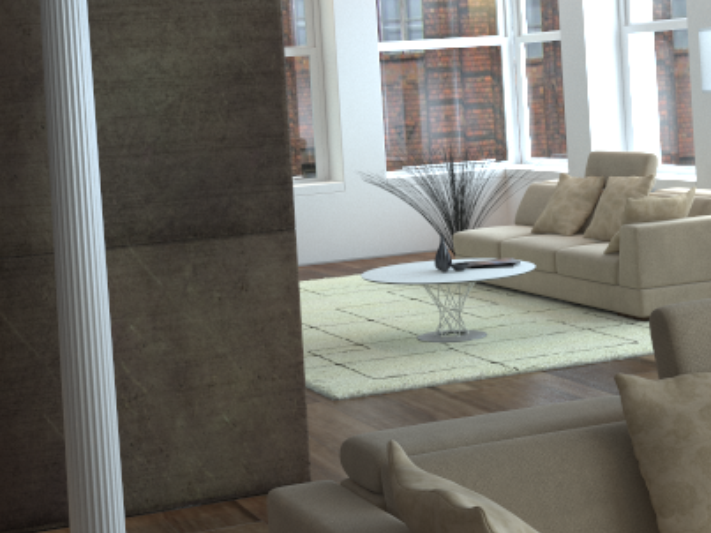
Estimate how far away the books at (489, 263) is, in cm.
928.1
